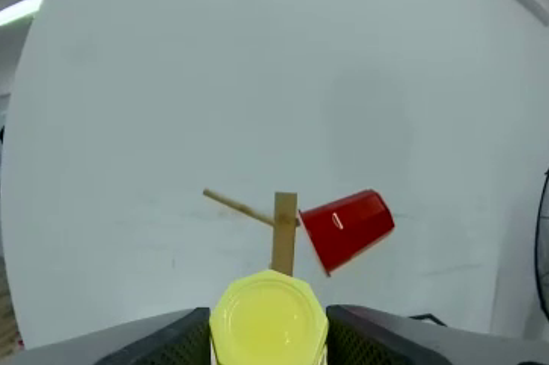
Query: What does the red cup located at (x=343, y=226) measure across, in millimeters? Just the number.
Result: 50
